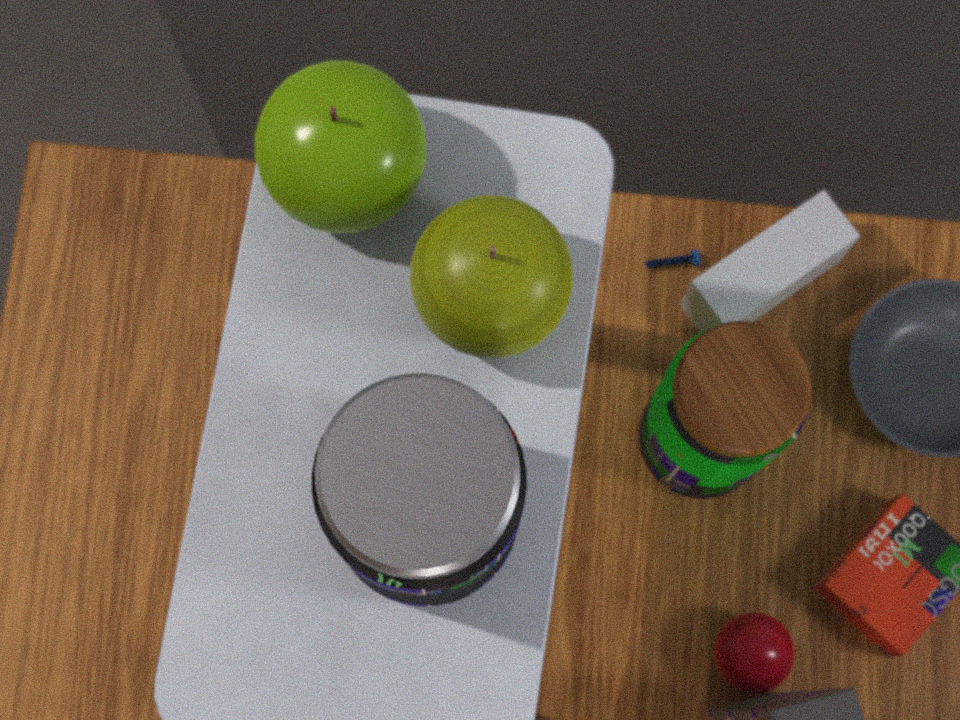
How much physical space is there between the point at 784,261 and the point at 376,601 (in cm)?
36.1

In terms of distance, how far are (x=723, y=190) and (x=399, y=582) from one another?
3.708 ft

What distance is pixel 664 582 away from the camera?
2.927 ft

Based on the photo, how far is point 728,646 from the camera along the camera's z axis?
85.0 cm

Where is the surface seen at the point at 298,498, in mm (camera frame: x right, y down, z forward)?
(-71, 54, 630)

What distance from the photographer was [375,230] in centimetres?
65.4

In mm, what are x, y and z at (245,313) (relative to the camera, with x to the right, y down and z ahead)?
(-94, -19, 646)

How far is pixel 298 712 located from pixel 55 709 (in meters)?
0.313

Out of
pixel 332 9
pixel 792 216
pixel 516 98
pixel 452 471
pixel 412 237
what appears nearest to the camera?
pixel 452 471

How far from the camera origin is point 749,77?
1.319 meters

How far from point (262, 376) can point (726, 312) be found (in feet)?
1.054

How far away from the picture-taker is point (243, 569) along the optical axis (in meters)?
0.624

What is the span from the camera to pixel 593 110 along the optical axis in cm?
142.1

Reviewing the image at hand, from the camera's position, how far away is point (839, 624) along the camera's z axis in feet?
2.913

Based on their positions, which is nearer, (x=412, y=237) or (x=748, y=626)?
(x=412, y=237)

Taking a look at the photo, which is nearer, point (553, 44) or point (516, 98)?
point (553, 44)

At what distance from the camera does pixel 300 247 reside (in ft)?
2.139
